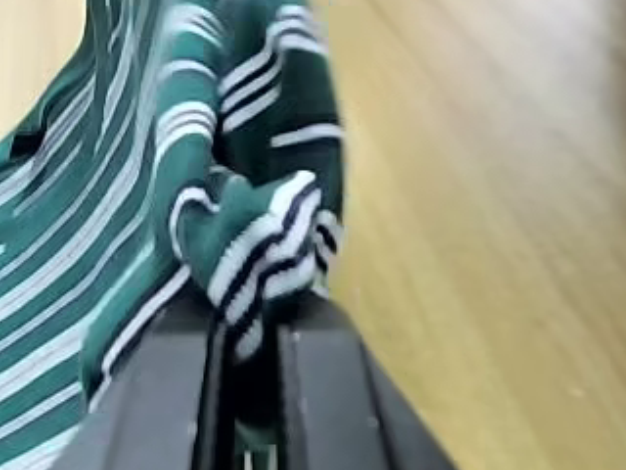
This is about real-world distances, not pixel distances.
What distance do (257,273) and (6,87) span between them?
12.59 inches

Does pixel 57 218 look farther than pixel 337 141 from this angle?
Yes

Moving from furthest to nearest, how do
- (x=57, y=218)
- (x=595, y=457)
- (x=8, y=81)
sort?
1. (x=8, y=81)
2. (x=57, y=218)
3. (x=595, y=457)

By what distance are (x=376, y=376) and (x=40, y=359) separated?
14.8 cm

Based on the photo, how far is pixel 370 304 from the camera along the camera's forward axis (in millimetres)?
158

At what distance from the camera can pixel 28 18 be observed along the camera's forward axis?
0.37 meters

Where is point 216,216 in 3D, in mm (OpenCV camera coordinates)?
(-14, -3, 84)

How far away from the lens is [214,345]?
0.243 feet

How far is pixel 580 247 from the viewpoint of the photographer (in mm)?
140

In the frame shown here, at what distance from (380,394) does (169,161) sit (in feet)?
0.17

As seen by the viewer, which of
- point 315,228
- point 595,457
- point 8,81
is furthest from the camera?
point 8,81

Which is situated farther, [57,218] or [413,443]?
[57,218]

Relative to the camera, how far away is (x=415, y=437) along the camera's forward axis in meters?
0.07

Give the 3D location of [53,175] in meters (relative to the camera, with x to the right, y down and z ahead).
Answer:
(-0.109, -0.025, 0.239)

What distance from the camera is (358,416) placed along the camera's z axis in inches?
2.60

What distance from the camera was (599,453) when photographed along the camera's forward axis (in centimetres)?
12.0

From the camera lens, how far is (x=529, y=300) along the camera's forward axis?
140 millimetres

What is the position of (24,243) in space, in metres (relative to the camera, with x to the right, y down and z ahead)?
(-0.113, 0.003, 0.220)

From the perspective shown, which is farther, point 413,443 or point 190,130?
point 190,130

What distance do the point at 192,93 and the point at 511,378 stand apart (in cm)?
9.0

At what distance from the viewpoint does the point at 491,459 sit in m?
0.13

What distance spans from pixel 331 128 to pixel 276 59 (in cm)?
1.8
